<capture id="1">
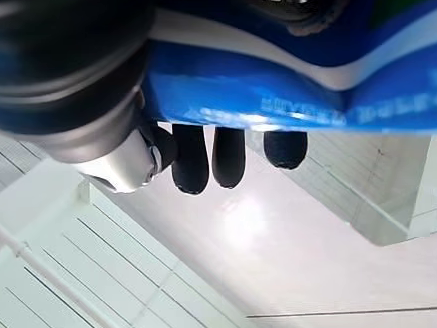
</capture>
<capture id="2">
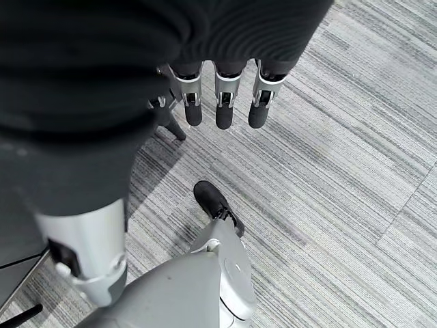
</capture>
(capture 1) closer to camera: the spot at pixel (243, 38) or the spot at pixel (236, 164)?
the spot at pixel (243, 38)
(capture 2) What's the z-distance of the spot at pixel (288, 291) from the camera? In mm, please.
roughly 553 millimeters
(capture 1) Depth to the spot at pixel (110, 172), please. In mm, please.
roughly 87 millimeters
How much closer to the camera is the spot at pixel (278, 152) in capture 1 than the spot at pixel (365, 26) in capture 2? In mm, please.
496 millimeters
